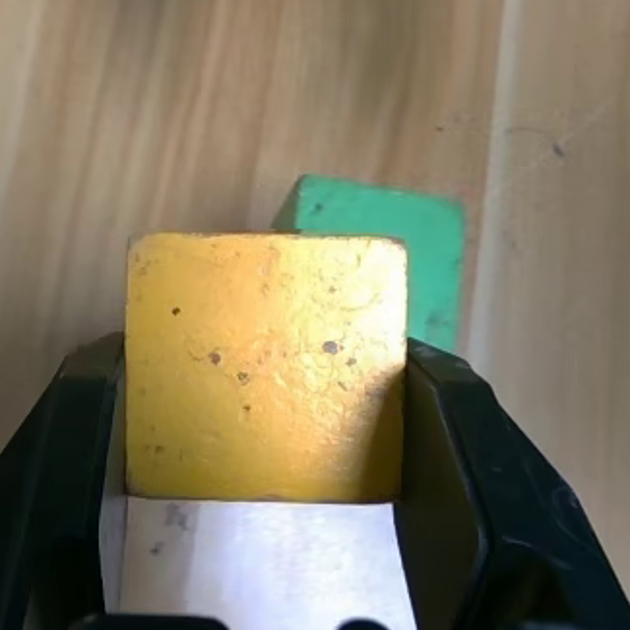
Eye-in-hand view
Let's figure out how wide the yellow block located at [266, 340] is.
A: 39mm
B: 18mm
A: 39mm
Camera distance of the yellow block located at [266, 340]?
A: 191mm
B: 339mm
C: 108mm
D: 601mm
C: 108mm
Guess how far the green block located at [320, 206] is from the lens.
A: 108mm
B: 180mm
B: 180mm
Using depth, how far is the yellow block located at [266, 340] from the green block located at [320, 206]?
A: 57mm
B: 80mm
B: 80mm
